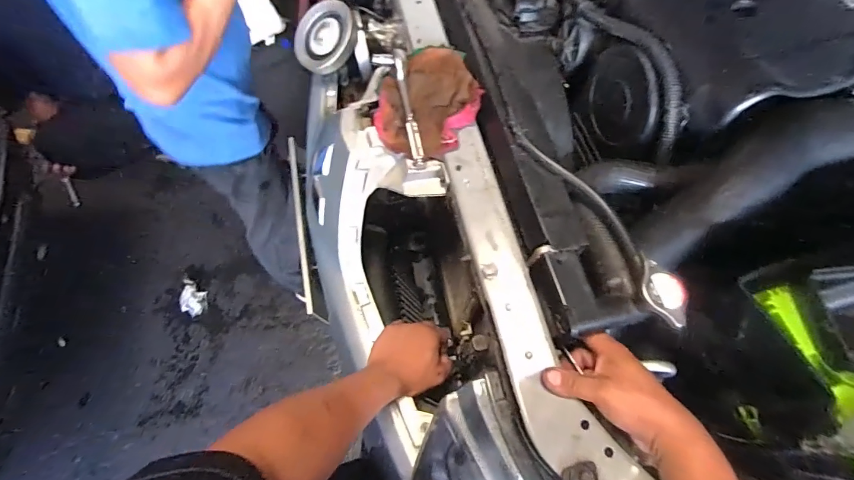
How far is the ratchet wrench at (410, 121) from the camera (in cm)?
55.2
